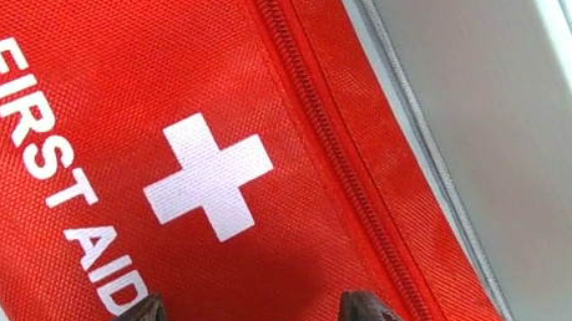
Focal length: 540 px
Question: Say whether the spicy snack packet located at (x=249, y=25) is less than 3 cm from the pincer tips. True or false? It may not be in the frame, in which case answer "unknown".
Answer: unknown

Question: Find the pouch. Give the pixel, then the depth in cm. It may not be in the frame, in which case answer "unknown".
Answer: (x=128, y=97), 14 cm

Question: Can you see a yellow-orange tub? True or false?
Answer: false

